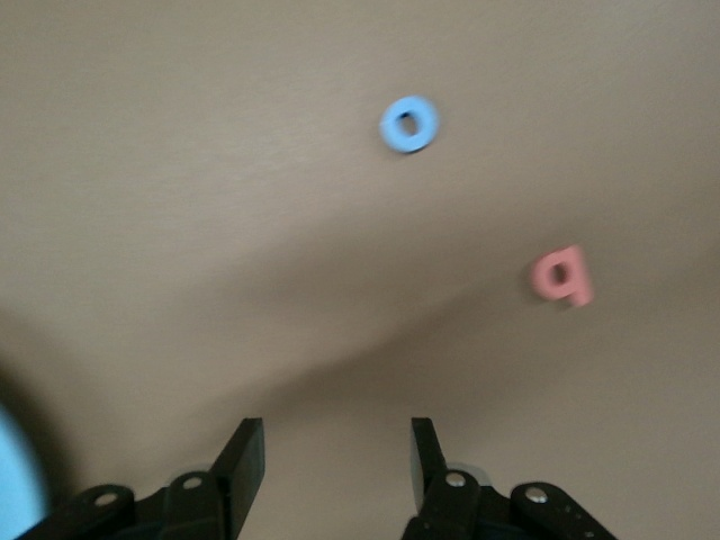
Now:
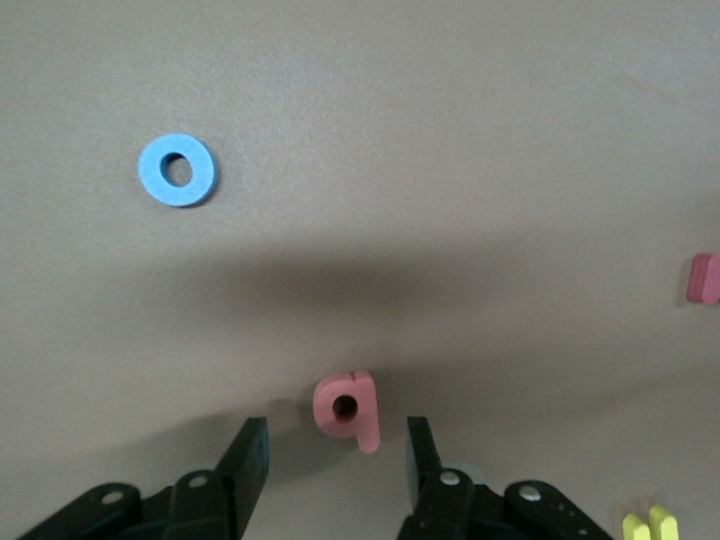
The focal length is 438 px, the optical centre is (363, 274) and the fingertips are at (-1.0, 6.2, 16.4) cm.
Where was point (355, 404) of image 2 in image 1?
[567, 268]
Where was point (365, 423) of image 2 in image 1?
[578, 281]
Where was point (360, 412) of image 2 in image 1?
[572, 273]
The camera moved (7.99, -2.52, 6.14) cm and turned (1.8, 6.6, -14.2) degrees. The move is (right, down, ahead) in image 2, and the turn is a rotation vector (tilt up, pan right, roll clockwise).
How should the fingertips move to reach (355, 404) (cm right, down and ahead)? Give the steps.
Same point in image 1: (567, 268)
Lens distortion: small
Without the rotation = (567, 268) rotated by (-1.8, -6.6, 14.2) degrees = (503, 324)
Disparity in x = 503 - 355 = 148 px
Pixels from centre = 503 - 363 = 140 px
Depth = (focal length * move right - pixels from centre * move ahead) / disparity = (438 * 7.99 - 140 * 6.14) / 148 = (3499.62 - 859.6) / 148 = 2640.02 / 148 = 17.8 cm
Right of the camera = (x - centre x) * depth / focal length = (355 - 363) * 17.8 / 438 = -0.3 cm
Down from the camera = (y - centre y) * depth / focal length = (404 - 274) * 17.8 / 438 = 5.3 cm
From the fingertips = (right, down, depth) - fingertips = (-0.3, 5.3, 17.8) - (-1.0, 6.2, 16.4) = (0.7, -0.9, 1.4) cm
Between the fingers? maybe
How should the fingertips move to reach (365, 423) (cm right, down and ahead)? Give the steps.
Same point in image 1: (578, 281)
Lens distortion: small
Without the rotation = (578, 281) rotated by (-1.8, -6.6, 14.2) degrees = (510, 338)
Disparity in x = 510 - 365 = 145 px
Pixels from centre = 510 - 363 = 147 px
Depth = (focal length * move right - pixels from centre * move ahead) / disparity = (438 * 7.99 - 147 * 6.14) / 145 = (3499.62 - 902.58) / 145 = 2597.04 / 145 = 17.9 cm
Right of the camera = (x - centre x) * depth / focal length = (365 - 363) * 17.9 / 438 = 0.1 cm
Down from the camera = (y - centre y) * depth / focal length = (423 - 274) * 17.9 / 438 = 6.1 cm
From the fingertips = (right, down, depth) - fingertips = (0.1, 6.1, 17.9) - (-1.0, 6.2, 16.4) = (1.1, -0.1, 1.5) cm
Between the fingers? maybe
